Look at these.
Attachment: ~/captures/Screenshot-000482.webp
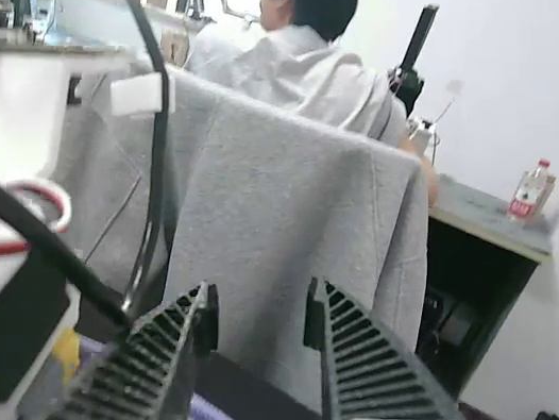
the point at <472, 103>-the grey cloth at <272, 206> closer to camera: grey cloth at <272, 206>
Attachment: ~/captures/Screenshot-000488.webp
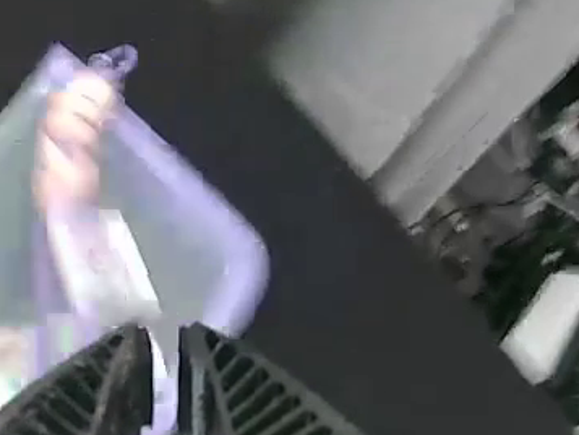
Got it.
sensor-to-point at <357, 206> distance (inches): 15.3
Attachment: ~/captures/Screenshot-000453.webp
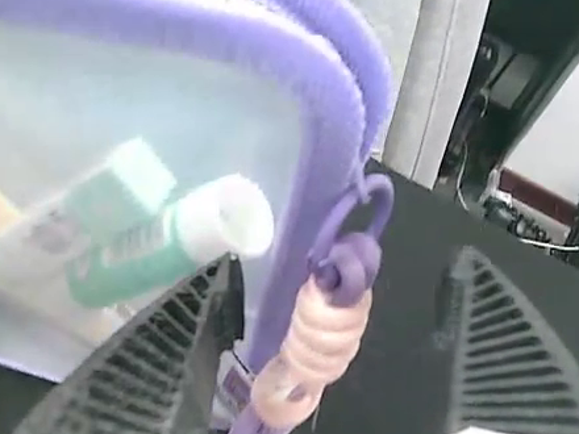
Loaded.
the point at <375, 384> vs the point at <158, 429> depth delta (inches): 8.3
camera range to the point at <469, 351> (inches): 3.8
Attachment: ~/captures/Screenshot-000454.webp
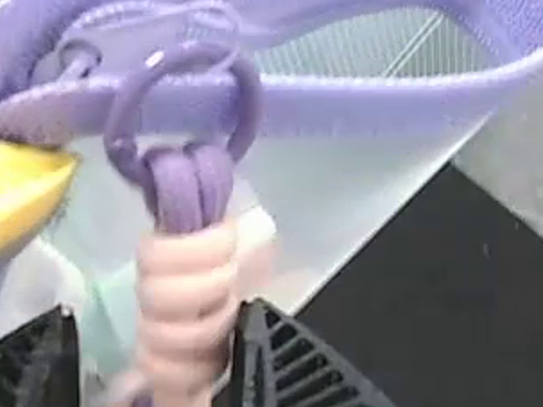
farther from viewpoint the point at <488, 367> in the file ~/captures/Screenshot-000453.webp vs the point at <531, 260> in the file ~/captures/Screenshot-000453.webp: point at <531, 260> in the file ~/captures/Screenshot-000453.webp
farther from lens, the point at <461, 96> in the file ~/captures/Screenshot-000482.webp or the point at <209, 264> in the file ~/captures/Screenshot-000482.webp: point at <461, 96> in the file ~/captures/Screenshot-000482.webp
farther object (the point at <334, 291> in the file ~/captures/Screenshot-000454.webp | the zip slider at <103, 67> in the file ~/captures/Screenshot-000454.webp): point at <334, 291> in the file ~/captures/Screenshot-000454.webp
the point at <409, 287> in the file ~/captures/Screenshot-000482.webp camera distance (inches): 23.3
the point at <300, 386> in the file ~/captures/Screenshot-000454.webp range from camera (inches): 4.4
